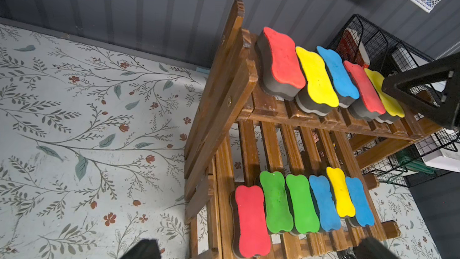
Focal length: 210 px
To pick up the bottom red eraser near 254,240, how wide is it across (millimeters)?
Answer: 31
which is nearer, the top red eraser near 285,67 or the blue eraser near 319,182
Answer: top red eraser
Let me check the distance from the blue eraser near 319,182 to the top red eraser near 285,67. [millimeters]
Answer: 180
